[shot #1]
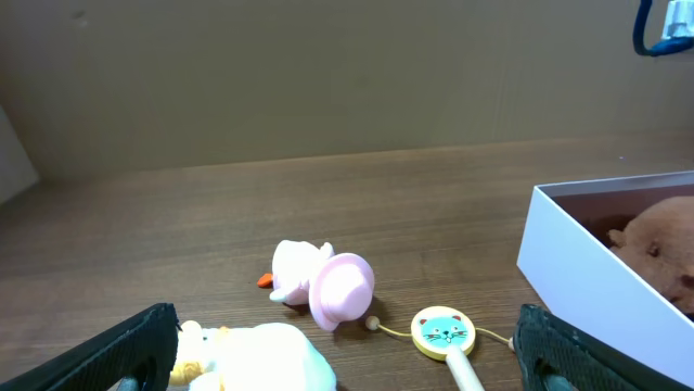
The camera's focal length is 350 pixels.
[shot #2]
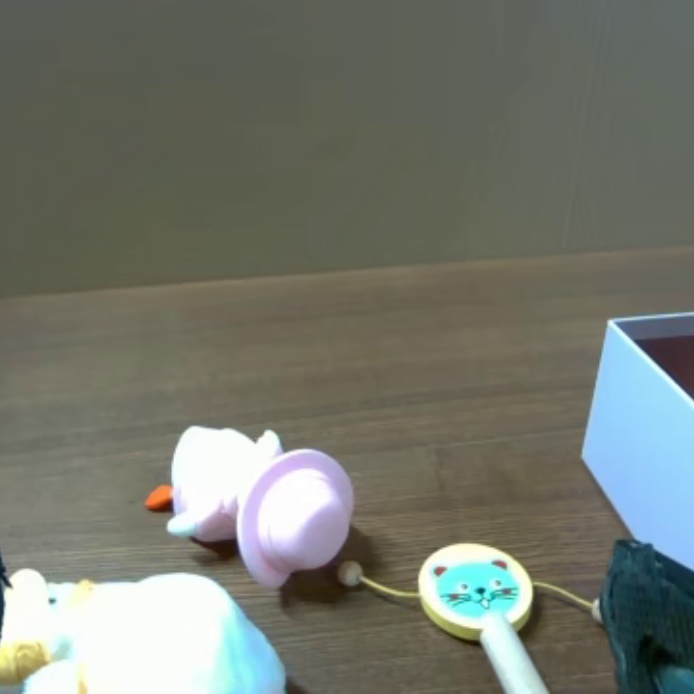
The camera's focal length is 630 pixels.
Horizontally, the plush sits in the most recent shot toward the left.
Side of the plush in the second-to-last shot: right.
